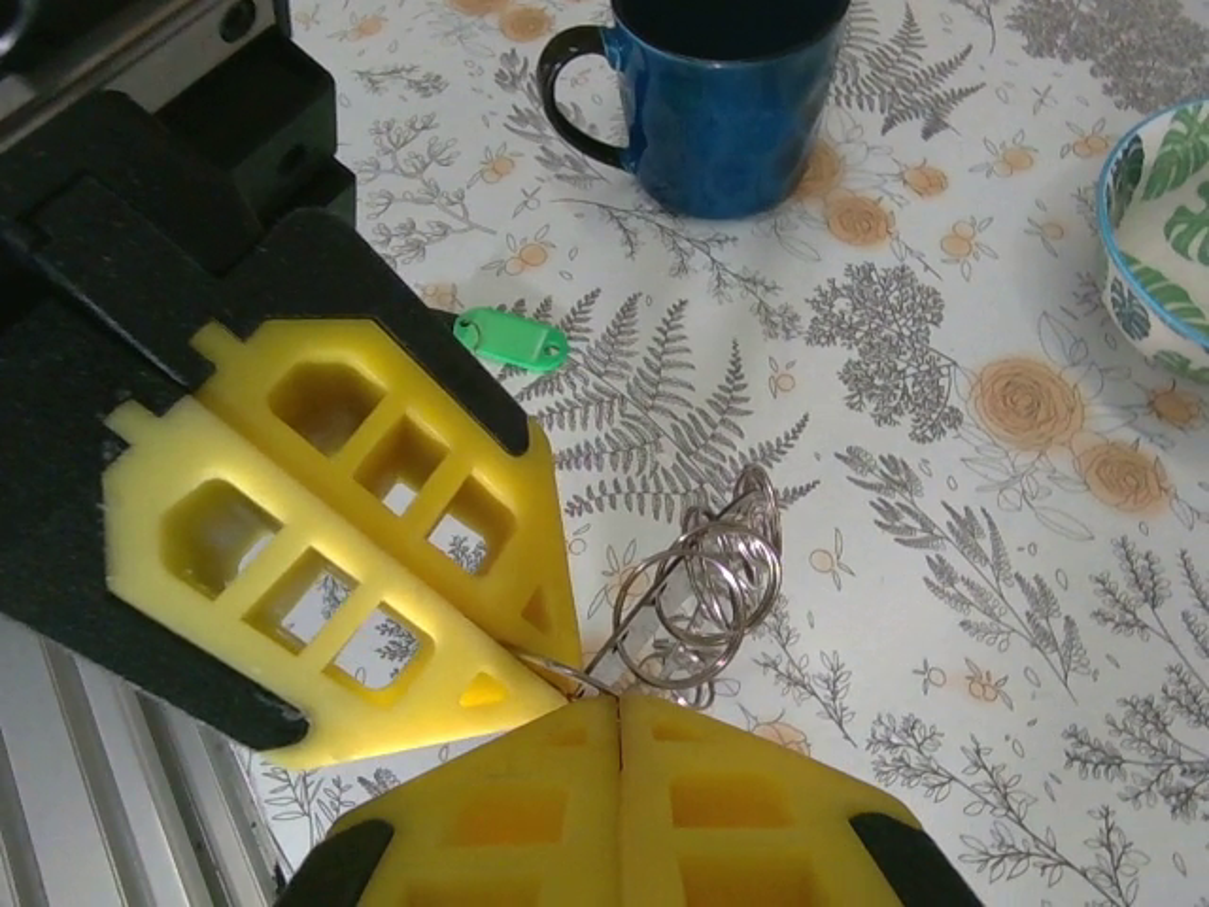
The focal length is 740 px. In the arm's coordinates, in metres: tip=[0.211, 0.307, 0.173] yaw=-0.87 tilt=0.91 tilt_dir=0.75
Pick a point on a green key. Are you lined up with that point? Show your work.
Green key: at (510, 342)
Spot straight below the gripper: (648, 792)
Offset right in the image ≈ -0.050 m
Offset up in the image ≈ 0.169 m
Image right, in the arm's axes = (cos(yaw), sin(yaw)) = (cos(-0.87), sin(-0.87)) = (0.645, -0.764)
Image up, in the arm's axes = (-sin(yaw), cos(yaw)) = (0.764, 0.645)
Move = offset right * image right + offset up * image up = -0.050 * (0.645, -0.764) + 0.169 * (0.764, 0.645) = (0.097, 0.147) m
New position = tip + move = (0.211, 0.307) + (0.097, 0.147) = (0.308, 0.454) m
Length of the move = sqrt(0.097^2 + 0.147^2) = 0.176 m
Lined up (within 0.02 m)? 0.176 >= 0.02, so no
